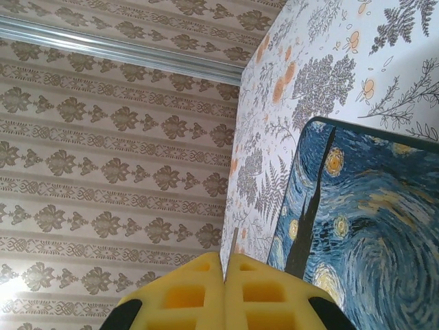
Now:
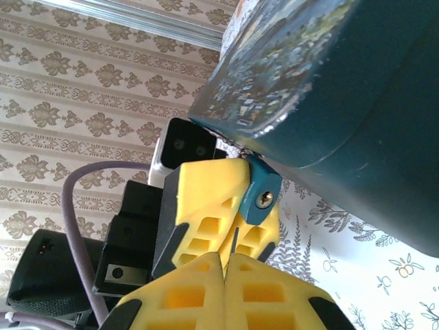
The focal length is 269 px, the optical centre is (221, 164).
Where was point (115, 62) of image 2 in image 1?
[130, 105]
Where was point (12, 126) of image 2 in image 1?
[29, 176]
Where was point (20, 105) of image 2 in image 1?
[37, 154]
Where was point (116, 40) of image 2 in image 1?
[131, 81]
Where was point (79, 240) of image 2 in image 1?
moved
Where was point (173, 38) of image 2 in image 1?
[189, 75]
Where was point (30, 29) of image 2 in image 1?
[47, 76]
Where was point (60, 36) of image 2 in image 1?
[76, 81]
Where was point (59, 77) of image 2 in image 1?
[75, 123]
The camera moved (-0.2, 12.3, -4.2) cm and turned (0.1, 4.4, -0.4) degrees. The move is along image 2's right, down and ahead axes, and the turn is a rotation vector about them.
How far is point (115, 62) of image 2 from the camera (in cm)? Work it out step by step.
Same point in image 1: (130, 105)
Lens distortion: small
Corrected for the turn = (130, 105) rotated by (-0.1, -4.4, 0.4) degrees = (107, 103)
Parallax in y = 103 - 62 = 41 px
Pixels from centre = 103 - 164 = -61 px
Depth = (focal length * move down - pixels from centre * move ahead) / parallax = (269 * 12.3 - (-61) * (-4.2)) / 41 = (3308.7 - 256.2) / 41 = 3052.5 / 41 = 74.5 cm
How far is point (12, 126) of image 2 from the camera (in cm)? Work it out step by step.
Same point in image 1: (29, 176)
Lens distortion: small
Corrected for the turn = (29, 176) rotated by (-0.1, -4.4, 0.4) degrees = (-4, 176)
Parallax in y = 176 - 126 = 50 px
Pixels from centre = 176 - 164 = 12 px
Depth = (focal length * move down - pixels from centre * move ahead) / parallax = (269 * 12.3 - 12 * (-4.2)) / 50 = (3308.7 - (-50.4)) / 50 = 3359.1 / 50 = 67.2 cm
